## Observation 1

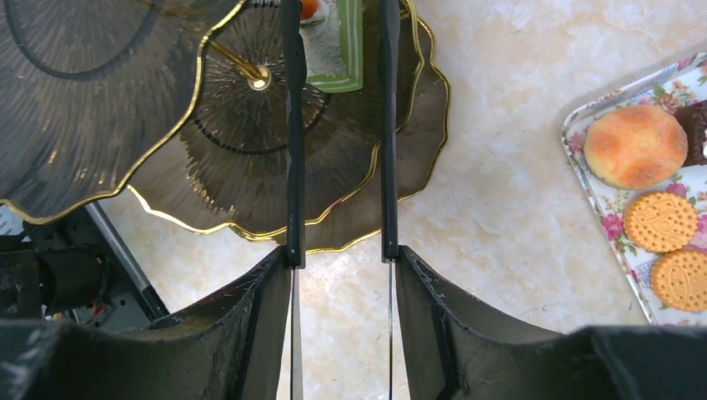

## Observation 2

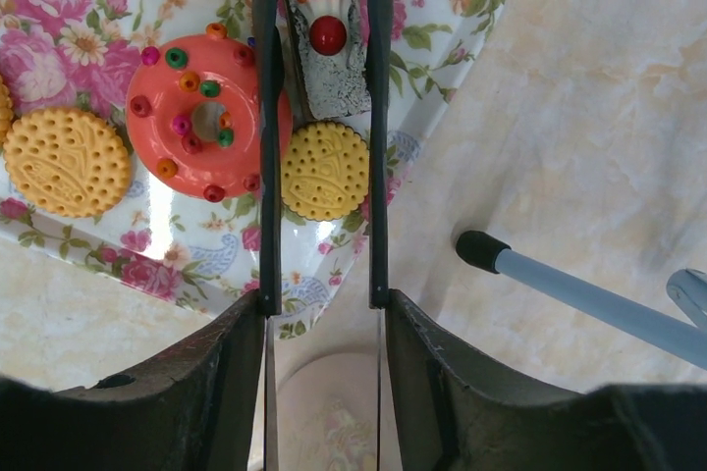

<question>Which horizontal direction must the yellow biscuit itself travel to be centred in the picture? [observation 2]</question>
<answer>right</answer>
